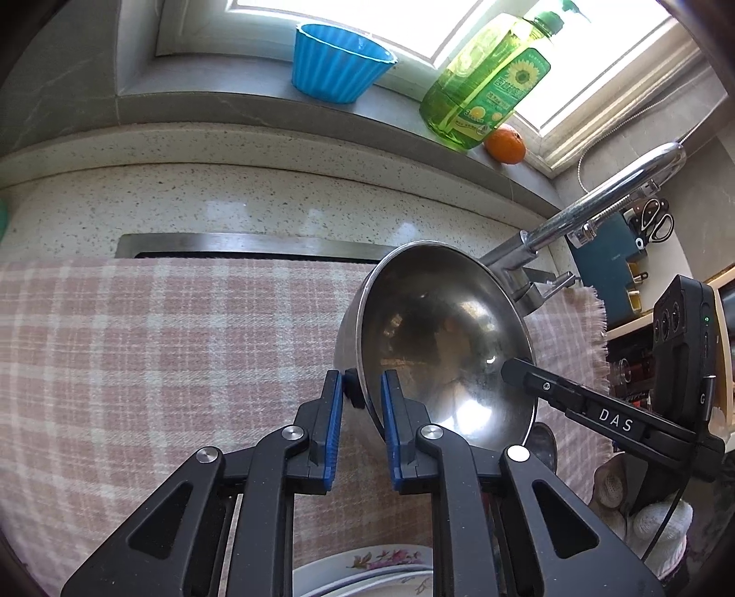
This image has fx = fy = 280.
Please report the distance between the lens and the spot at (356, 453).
Measured from the camera, the spot at (356, 453) is 182mm away.
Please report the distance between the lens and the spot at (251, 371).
Measured from the camera, the spot at (251, 371) is 175mm away.
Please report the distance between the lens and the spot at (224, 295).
Measured from the camera, the spot at (224, 295) is 186mm away.
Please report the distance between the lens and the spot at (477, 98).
Measured from the camera, the spot at (477, 98) is 243mm away.
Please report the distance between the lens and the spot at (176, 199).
Measured from the camera, the spot at (176, 199) is 220mm away.
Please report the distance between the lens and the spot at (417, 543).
Measured from the camera, the spot at (417, 543) is 172mm away.
